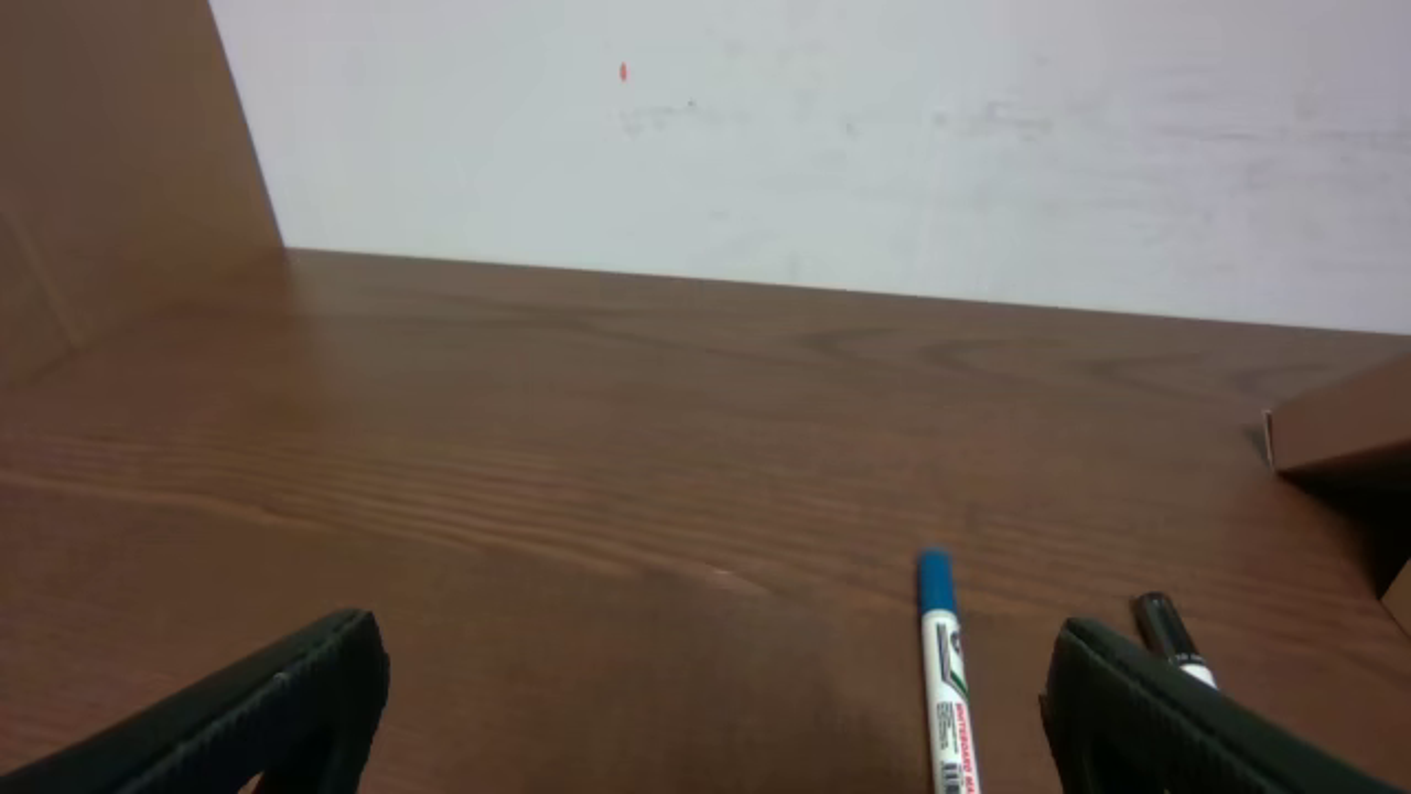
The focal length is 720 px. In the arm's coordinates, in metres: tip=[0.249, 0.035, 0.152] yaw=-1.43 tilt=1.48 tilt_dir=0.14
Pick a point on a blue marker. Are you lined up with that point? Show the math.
Blue marker: pixel (949, 693)
Spot straight below the gripper: below the image
Offset right in the image ≈ 0.089 m
Offset up in the image ≈ 0.103 m
Image right, in the arm's axes = (cos(yaw), sin(yaw)) = (cos(-1.43), sin(-1.43)) = (0.140, -0.990)
Image up, in the arm's axes = (-sin(yaw), cos(yaw)) = (0.990, 0.140)
Move = offset right × image right + offset up × image up = 0.089 × (0.140, -0.990) + 0.103 × (0.990, 0.140) = (0.114, -0.074) m
Target = tip + move = (0.249, 0.035) + (0.114, -0.074) = (0.363, -0.039) m
Distance to move = √(0.114² + (-0.074)²) = 0.136 m
Lined up (within 0.02 m)? 0.136 ≥ 0.02, so no
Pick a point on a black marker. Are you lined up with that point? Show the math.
Black marker: pixel (1158, 620)
Spot straight below the gripper: below the image
Offset right in the image ≈ 0.190 m
Offset up in the image ≈ 0.144 m
Image right, in the arm's axes = (cos(yaw), sin(yaw)) = (cos(-1.43), sin(-1.43)) = (0.140, -0.990)
Image up, in the arm's axes = (-sin(yaw), cos(yaw)) = (0.990, 0.140)
Move = offset right × image right + offset up × image up = 0.190 × (0.140, -0.990) + 0.144 × (0.990, 0.140) = (0.169, -0.168) m
Target = tip + move = (0.249, 0.035) + (0.169, -0.168) = (0.418, -0.133) m
Distance to move = √(0.169² + (-0.168)²) = 0.238 m
Lined up (within 0.02 m)? 0.238 ≥ 0.02, so no
